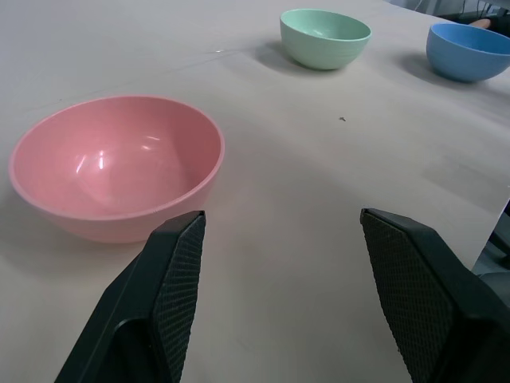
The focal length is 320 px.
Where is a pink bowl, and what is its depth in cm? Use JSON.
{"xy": [115, 163], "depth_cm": 25.3}
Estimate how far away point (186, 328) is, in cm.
7.6
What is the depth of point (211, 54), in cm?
44.6
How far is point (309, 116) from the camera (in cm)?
35.0
